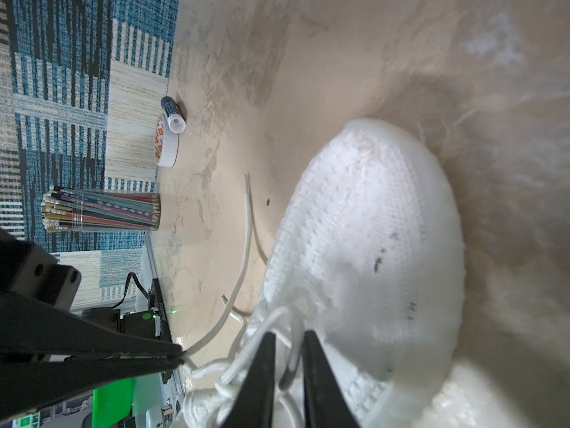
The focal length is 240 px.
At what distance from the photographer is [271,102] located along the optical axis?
0.653ft

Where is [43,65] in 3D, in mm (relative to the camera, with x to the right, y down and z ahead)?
(-459, -266, 465)

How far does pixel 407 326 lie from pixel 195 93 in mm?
395

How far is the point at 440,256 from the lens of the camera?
8.0 cm

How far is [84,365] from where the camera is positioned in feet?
0.361

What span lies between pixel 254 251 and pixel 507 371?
17.2 cm

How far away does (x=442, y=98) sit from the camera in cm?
9.8

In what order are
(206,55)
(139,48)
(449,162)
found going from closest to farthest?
(449,162) < (206,55) < (139,48)

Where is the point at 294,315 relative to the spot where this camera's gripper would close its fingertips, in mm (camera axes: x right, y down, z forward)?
(4, -7, 13)

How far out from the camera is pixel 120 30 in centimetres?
49.1

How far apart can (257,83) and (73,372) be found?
218 mm

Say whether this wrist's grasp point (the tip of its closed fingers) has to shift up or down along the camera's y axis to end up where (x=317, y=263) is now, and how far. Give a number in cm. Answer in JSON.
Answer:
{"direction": "up", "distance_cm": 2.7}

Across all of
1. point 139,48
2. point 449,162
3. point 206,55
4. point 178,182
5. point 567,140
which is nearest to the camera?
point 567,140

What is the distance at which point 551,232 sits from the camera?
0.073m

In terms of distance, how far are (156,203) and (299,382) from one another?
1.745 ft

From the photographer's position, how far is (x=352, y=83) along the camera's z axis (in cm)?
13.4

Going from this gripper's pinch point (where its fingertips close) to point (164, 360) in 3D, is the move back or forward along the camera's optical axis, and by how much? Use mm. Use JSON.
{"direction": "forward", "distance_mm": 33}

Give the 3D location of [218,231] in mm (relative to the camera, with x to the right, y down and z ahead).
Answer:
(-77, 19, 283)

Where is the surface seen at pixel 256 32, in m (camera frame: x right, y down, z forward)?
(-0.026, -0.157, 0.222)

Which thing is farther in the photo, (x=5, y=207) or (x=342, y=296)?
(x=5, y=207)

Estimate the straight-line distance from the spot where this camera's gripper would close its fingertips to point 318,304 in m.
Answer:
0.024

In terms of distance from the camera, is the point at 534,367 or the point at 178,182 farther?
the point at 178,182

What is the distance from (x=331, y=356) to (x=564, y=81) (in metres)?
0.119

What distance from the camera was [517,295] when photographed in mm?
79

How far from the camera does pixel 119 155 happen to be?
60.1cm

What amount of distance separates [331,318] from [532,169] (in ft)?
0.284

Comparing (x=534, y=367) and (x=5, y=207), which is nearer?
(x=534, y=367)
